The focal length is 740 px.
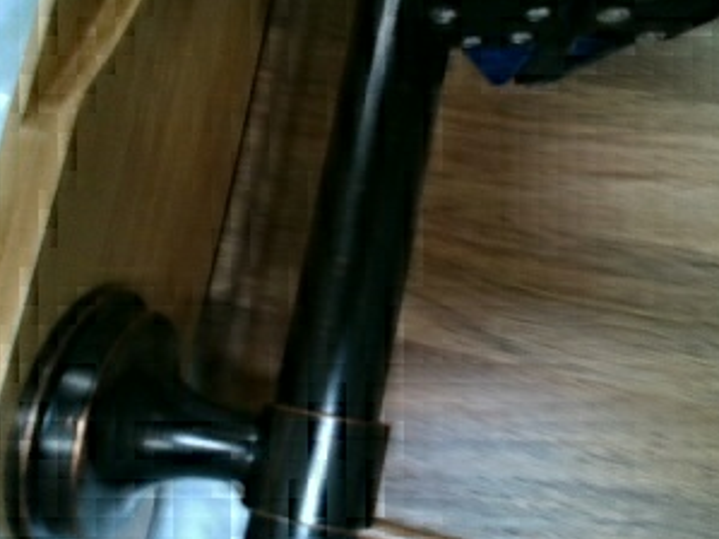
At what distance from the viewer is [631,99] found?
0.218 metres

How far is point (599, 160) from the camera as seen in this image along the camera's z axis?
0.707ft

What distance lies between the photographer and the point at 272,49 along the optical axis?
23.3 centimetres

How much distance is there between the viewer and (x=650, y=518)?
19.7 cm

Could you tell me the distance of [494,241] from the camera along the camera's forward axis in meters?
0.214

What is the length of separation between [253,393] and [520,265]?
0.085 meters

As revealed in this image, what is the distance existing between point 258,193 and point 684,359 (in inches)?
5.15

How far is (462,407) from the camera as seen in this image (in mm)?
207

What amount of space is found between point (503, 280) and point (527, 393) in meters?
0.032

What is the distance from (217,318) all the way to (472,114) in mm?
97

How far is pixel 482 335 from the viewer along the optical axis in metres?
0.210

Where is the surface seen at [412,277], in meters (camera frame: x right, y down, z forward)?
(0.015, 0.002, 0.215)

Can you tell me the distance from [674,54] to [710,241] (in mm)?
57

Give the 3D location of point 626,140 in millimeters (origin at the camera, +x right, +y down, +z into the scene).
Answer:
(78, -38, 216)

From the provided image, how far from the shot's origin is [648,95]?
8.56 inches

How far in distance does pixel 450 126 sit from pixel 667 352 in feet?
0.291

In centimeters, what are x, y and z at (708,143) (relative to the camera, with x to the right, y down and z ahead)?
(10.1, -3.6, 21.3)

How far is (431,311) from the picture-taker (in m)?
0.212
